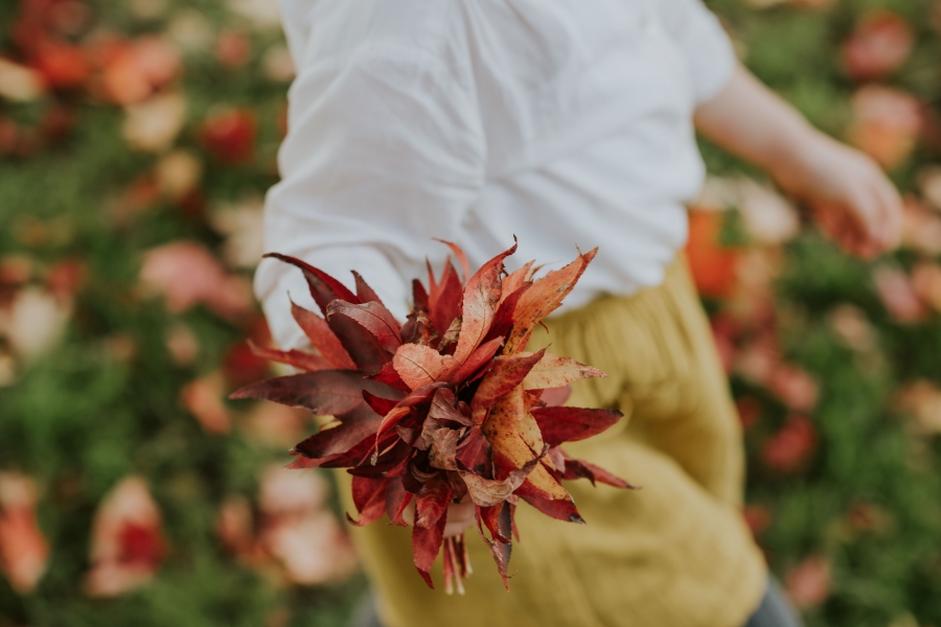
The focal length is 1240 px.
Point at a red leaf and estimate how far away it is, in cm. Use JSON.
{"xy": [319, 391], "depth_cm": 48.8}
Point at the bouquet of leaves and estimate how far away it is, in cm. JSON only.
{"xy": [442, 402], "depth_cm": 45.8}
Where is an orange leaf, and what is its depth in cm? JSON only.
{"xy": [480, 304], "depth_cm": 45.3}
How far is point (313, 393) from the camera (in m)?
0.49
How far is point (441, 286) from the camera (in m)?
0.51
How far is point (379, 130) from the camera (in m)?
0.55
